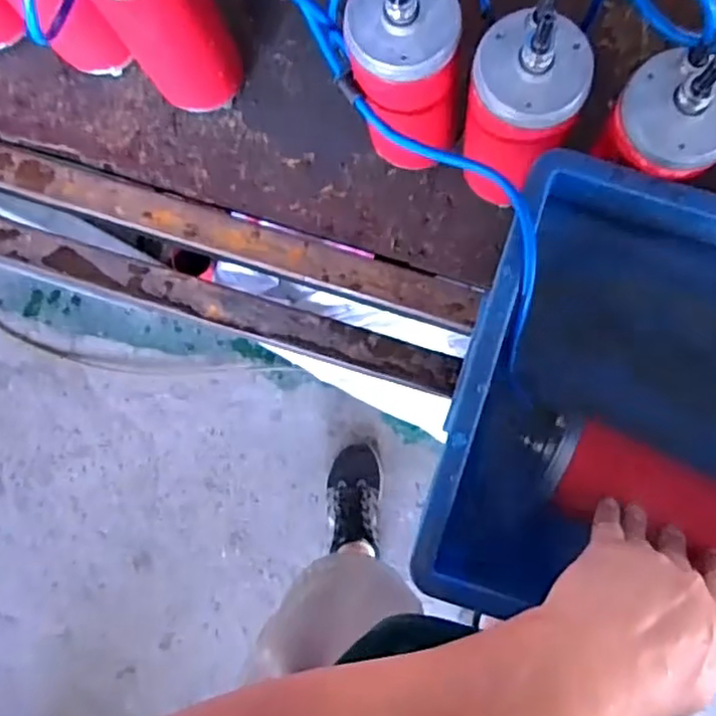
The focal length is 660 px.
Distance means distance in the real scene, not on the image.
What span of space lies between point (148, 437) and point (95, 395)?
0.142 meters

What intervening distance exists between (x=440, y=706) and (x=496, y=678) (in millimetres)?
29

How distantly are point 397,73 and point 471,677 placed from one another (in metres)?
0.347

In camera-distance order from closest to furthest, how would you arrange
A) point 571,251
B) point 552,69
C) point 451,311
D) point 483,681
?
point 483,681
point 552,69
point 571,251
point 451,311

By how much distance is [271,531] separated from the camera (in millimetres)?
1359

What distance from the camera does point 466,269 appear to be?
569 mm

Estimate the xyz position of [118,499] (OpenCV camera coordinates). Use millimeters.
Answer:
(-475, 284, 1399)

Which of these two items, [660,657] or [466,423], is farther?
[466,423]

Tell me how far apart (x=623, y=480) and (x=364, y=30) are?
35.1 cm

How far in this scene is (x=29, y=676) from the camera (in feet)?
4.576

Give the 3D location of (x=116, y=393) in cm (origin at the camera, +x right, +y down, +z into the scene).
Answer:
(-48.1, 7.1, 140.4)

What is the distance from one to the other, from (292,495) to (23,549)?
55.9 cm

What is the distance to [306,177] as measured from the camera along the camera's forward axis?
58.9cm

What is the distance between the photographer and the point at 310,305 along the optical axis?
1225 millimetres

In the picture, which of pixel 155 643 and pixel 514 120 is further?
pixel 155 643

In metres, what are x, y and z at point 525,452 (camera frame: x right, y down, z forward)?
(0.127, 0.070, 0.483)

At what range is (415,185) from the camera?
0.575 meters

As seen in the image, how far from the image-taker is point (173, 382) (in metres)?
1.398

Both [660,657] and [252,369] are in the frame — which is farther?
[252,369]

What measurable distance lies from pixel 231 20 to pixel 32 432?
109.1 cm

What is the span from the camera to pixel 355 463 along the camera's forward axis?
1.348 meters

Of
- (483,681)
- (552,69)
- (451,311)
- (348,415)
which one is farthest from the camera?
(348,415)

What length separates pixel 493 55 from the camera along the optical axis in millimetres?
401
